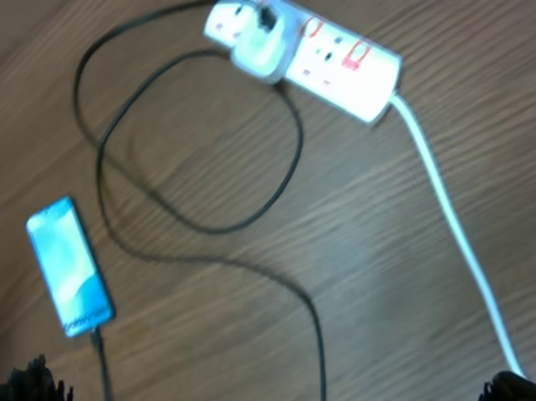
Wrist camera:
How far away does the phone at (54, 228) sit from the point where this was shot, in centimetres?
51.4 cm
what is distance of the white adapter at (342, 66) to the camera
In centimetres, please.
40.0 cm
